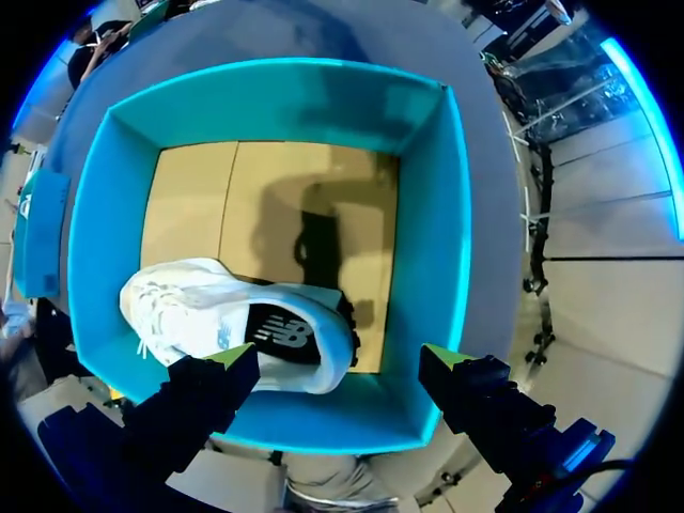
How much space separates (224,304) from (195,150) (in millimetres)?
243

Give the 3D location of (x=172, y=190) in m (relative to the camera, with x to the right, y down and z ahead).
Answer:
(-0.234, -0.099, 0.241)

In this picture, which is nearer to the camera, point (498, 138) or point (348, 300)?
point (348, 300)

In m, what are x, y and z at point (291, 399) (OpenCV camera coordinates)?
(-0.046, 0.131, 0.182)

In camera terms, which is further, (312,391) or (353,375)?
(353,375)

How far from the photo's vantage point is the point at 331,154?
26.0 centimetres

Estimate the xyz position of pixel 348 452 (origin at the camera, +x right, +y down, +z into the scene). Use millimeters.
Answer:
(6, 140, 121)

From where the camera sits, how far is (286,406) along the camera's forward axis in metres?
0.169

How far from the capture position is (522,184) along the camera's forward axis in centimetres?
113.2

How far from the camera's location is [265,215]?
0.253 meters

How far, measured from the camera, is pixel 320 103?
0.178m

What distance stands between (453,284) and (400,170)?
0.182m

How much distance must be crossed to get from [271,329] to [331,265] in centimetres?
9.8

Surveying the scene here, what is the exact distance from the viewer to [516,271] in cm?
28.9

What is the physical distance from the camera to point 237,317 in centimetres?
15.4

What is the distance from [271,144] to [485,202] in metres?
0.315

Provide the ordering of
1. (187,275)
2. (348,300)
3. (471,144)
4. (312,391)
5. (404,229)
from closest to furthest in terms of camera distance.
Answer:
(312,391) < (187,275) < (404,229) < (348,300) < (471,144)

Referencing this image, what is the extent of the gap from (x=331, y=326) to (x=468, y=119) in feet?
1.277

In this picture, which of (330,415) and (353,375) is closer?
(330,415)

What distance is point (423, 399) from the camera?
0.142 m

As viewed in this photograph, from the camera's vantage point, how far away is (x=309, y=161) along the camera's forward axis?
0.844 feet

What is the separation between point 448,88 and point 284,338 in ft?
0.897

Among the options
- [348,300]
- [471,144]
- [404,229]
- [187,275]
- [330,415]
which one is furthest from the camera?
[471,144]
